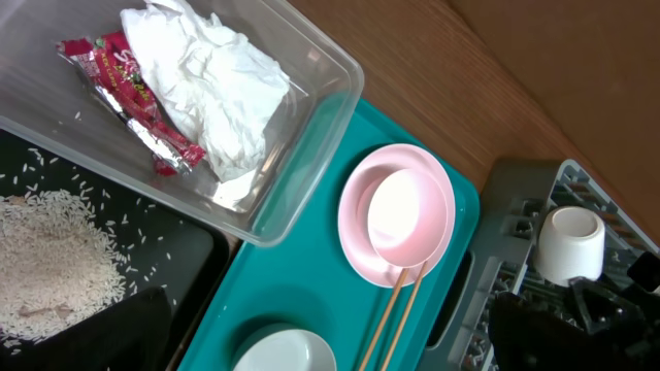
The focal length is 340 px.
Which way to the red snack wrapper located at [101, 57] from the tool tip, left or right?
left
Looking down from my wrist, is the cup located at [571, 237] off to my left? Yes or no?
no
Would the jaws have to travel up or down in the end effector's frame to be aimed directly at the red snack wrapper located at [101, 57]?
Up.
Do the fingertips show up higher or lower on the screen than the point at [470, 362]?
Higher.
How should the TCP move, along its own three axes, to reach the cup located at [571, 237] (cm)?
30.5cm right, then 17.1cm down, then 28.0cm forward.
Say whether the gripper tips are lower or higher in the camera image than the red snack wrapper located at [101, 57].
Lower.
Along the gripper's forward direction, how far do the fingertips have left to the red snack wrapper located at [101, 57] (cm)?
21.8cm forward.
